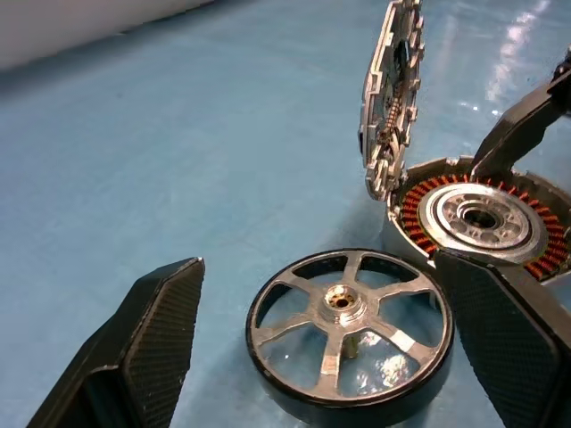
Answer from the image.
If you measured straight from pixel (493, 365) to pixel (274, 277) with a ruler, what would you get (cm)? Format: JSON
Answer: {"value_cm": 10.2}
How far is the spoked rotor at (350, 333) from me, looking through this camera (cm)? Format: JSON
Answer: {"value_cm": 13.3}
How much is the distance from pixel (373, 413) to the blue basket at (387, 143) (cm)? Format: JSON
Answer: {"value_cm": null}
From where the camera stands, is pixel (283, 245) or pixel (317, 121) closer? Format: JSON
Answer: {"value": "pixel (283, 245)"}
